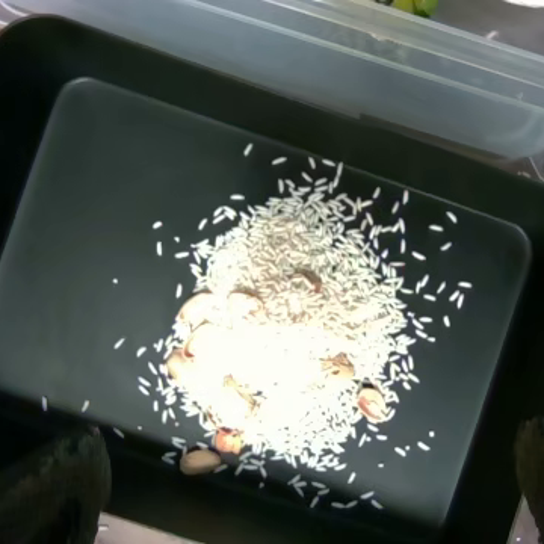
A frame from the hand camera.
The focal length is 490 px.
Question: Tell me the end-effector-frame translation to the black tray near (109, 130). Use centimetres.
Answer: Left by 10 cm; up by 3 cm; forward by 17 cm.

